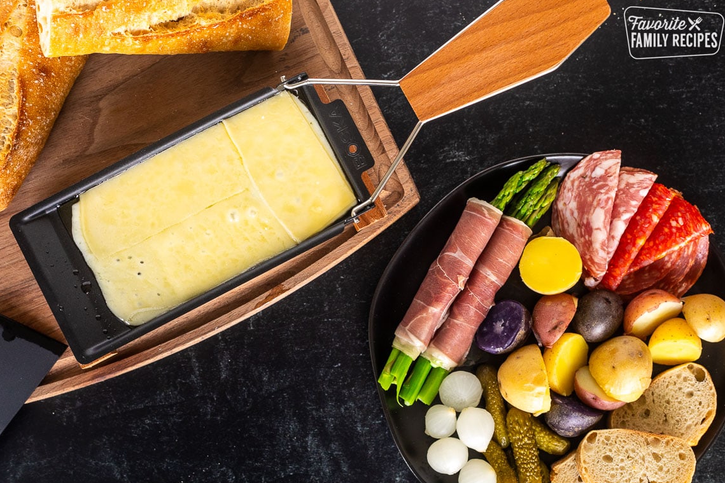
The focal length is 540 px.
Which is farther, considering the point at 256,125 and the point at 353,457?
the point at 353,457

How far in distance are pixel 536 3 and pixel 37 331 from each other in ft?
6.41

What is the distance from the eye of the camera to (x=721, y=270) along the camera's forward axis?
2.10 metres

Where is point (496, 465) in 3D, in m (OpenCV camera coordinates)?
(0.53, 0.88, 2.12)

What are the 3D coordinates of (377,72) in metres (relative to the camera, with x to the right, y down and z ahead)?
(0.06, -0.72, 2.29)

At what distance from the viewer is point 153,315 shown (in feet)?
5.43

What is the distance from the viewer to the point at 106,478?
2246 millimetres

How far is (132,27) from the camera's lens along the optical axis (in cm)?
161

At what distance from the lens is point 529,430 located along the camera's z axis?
210cm

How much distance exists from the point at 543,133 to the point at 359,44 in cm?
87

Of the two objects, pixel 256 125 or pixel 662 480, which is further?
pixel 662 480

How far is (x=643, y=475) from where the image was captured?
2055 mm

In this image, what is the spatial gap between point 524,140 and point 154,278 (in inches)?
61.9

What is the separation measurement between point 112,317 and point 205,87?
85 centimetres

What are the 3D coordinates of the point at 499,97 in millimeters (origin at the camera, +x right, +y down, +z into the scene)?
(580, -610, 2291)

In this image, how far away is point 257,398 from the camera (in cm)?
227

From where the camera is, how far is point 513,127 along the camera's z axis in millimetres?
2291

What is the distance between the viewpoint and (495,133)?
2287mm

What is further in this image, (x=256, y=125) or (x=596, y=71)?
(x=596, y=71)

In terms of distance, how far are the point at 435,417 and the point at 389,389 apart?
0.68 ft

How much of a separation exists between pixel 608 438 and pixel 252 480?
146 centimetres
